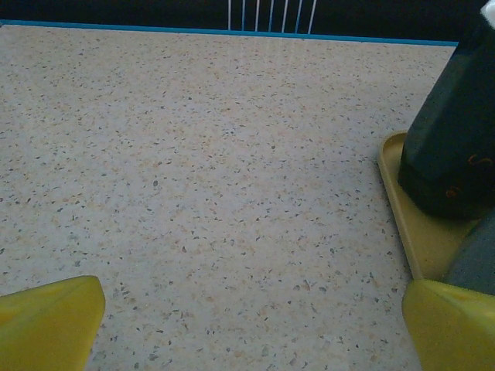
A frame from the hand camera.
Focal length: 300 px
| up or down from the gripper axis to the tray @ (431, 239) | down |
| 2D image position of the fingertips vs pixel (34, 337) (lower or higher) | higher |
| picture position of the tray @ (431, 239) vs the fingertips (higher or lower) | higher |
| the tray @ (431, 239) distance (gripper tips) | 15 centimetres |
